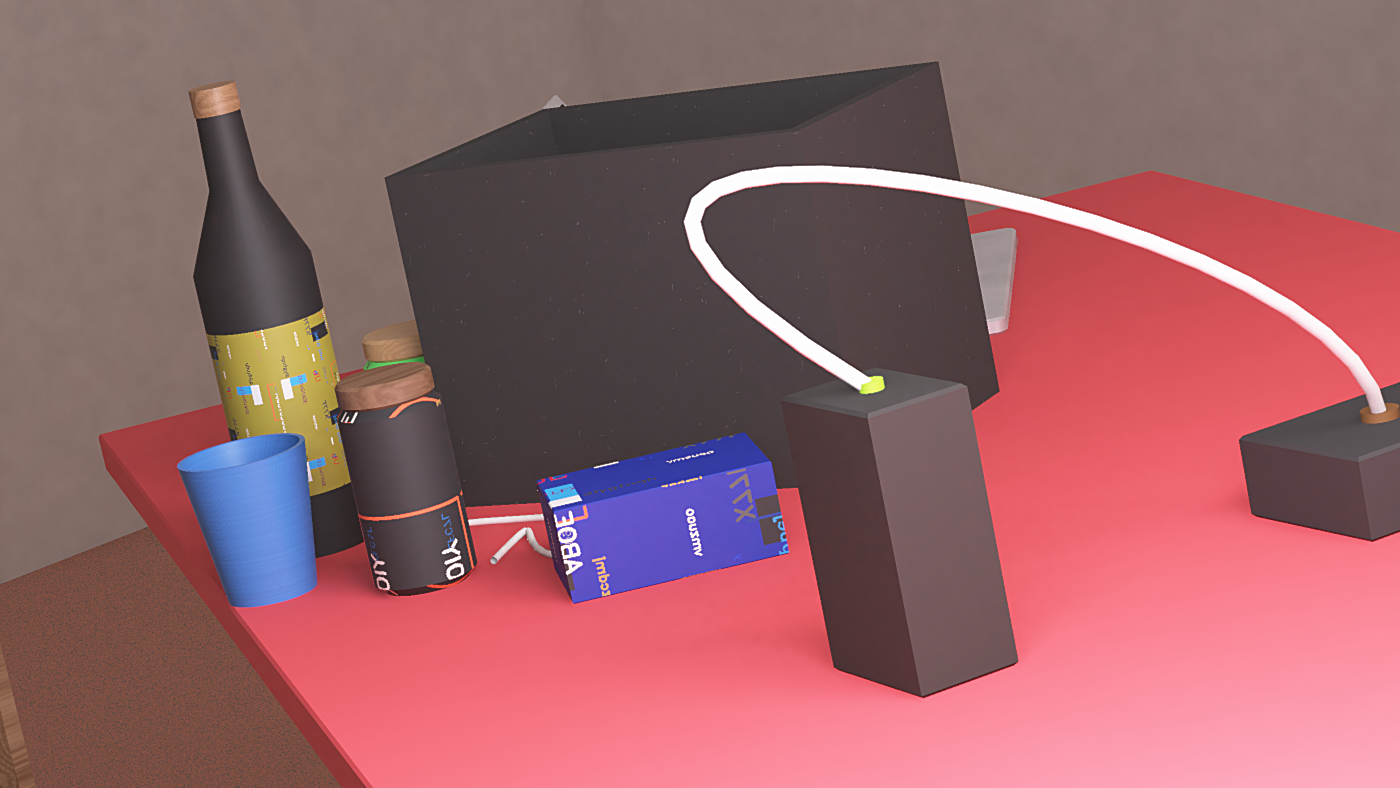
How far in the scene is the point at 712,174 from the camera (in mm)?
2293

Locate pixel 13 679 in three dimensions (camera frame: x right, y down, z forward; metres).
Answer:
(-1.009, 0.420, 5.583)

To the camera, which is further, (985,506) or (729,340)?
(729,340)

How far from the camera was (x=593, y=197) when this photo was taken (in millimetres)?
2338

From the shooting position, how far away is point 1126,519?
210.9cm

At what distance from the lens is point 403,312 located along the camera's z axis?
6770 mm

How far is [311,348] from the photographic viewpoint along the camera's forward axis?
7.808 ft

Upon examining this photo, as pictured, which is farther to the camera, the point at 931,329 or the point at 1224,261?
the point at 1224,261

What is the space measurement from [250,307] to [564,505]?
0.307 meters

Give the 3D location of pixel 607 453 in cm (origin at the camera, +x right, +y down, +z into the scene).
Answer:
(-5.8, 3.7, 238.7)

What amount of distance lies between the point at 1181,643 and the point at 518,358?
65.2 centimetres

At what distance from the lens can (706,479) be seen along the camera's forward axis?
85.21 inches

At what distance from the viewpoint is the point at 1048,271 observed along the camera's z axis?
281.6cm

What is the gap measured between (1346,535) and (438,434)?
55.7 centimetres

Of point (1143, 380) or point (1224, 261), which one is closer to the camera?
point (1143, 380)

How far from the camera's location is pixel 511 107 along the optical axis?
22.750 ft

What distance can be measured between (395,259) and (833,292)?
4519 mm

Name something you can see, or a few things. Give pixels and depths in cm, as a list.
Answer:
- jar (404, 479): 223.5 cm
- bottle (267, 318): 236.4 cm
